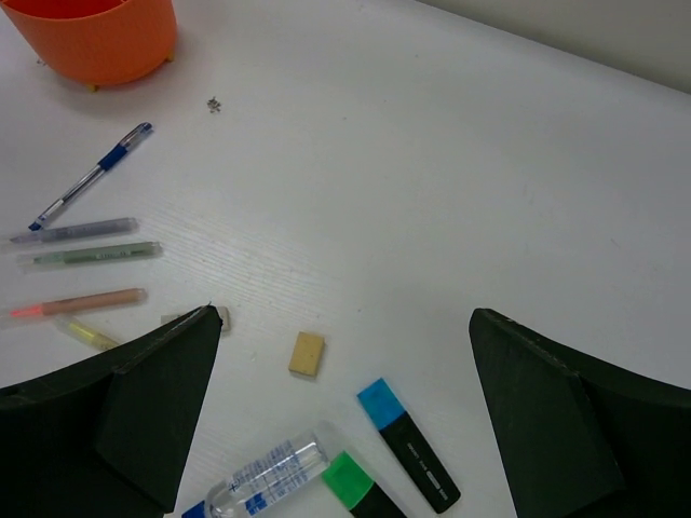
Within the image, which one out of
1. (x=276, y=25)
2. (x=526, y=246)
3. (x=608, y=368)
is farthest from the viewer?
(x=276, y=25)

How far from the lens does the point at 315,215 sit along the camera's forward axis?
1.339 feet

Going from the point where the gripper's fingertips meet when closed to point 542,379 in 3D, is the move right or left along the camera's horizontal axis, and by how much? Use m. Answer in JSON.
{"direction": "right", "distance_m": 0.044}

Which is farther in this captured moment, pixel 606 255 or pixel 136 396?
pixel 606 255

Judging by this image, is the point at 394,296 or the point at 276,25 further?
the point at 276,25

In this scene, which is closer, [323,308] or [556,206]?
[323,308]

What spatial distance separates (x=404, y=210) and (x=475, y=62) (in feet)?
0.742

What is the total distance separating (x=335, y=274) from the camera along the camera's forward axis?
386mm

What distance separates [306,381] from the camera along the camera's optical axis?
348mm

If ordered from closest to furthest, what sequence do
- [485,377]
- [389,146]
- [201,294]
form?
[485,377]
[201,294]
[389,146]

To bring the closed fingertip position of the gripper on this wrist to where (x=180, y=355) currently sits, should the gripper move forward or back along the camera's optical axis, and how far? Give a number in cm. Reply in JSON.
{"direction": "back", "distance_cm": 3.1}

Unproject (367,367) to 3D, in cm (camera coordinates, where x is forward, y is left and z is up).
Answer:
(35.6, -2.2, -9.2)

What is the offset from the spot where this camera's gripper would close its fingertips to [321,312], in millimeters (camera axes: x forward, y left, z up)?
(223, 18, -27)

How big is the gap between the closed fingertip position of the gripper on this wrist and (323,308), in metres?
0.226

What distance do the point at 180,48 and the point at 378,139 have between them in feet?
0.828

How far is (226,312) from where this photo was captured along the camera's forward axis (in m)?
0.360

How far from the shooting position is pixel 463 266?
39.7cm

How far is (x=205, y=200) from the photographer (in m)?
0.407

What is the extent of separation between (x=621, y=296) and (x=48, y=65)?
1.977 feet

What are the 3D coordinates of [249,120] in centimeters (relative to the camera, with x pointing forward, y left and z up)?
(44.7, 9.7, 14.4)

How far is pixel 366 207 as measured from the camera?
41.5cm

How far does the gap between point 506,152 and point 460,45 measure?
158 millimetres

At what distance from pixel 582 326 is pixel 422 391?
16.1cm

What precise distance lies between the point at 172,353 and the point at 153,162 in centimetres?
35.9

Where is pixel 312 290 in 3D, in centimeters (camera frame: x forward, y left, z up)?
(37.9, 2.6, -3.0)

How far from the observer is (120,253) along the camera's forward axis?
373 mm

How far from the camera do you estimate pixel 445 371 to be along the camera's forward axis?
35.8cm
